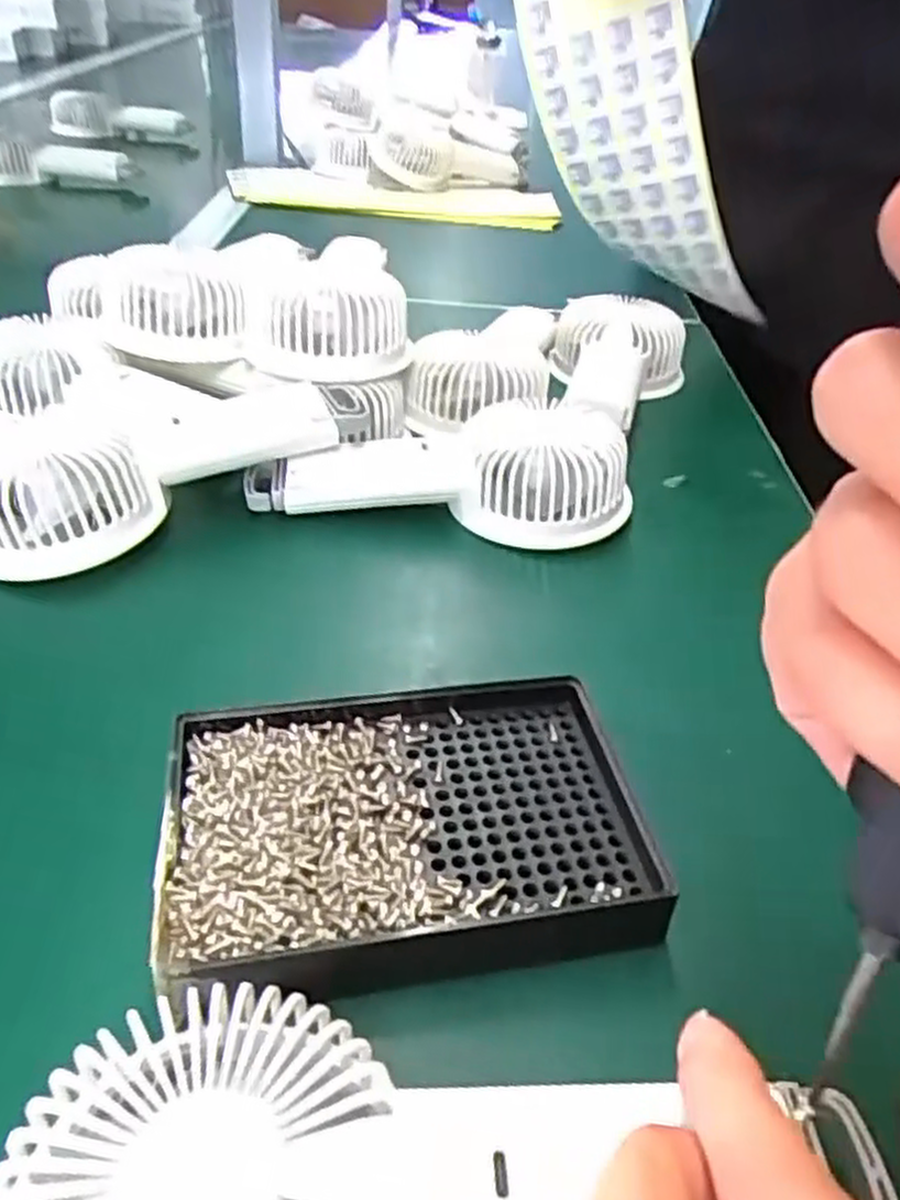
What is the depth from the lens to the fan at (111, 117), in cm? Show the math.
Opposite edges: (49, 114), (192, 125)
Real span parallel to the image plane ≈ 18.3 cm
Span in pixels = sqrt((192 - 49)^2 + (125 - 114)^2) = 143 px
Focal length ≈ 850 px
Depth = focal length * real span / span in pixels = 850 * 18.3 / 143 = 108.8 cm
